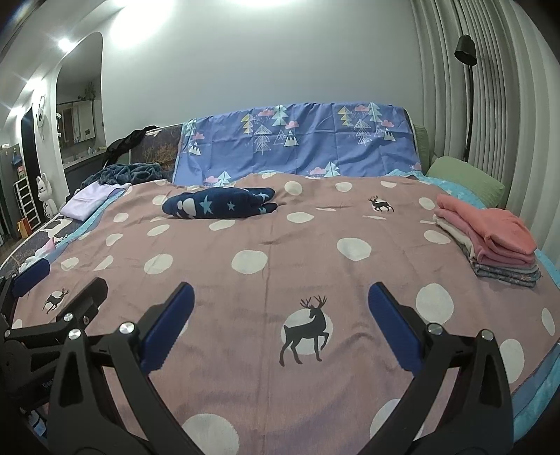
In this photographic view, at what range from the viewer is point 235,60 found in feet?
3.85

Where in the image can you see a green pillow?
(465, 178)

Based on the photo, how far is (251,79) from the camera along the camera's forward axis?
48.11 inches

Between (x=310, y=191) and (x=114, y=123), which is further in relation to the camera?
(x=114, y=123)

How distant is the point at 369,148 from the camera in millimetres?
1122

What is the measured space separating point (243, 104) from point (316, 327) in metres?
1.41

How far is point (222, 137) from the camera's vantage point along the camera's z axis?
3.992ft

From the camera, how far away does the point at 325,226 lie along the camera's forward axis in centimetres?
48.3

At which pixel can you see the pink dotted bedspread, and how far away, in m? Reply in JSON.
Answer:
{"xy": [280, 251], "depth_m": 0.422}

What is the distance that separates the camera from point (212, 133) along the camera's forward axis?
4.015ft

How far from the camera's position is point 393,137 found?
3.630ft

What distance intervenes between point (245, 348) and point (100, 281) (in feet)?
0.64

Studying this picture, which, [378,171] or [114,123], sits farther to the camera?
[114,123]

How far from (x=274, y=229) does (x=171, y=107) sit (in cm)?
143.5

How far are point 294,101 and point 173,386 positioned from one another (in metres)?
1.48

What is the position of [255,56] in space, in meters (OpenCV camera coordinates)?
(-0.171, -1.127, 1.155)

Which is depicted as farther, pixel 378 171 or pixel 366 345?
pixel 378 171

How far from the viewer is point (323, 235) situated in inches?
17.68

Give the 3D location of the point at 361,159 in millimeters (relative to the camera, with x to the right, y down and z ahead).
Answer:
(458, -348, 1126)
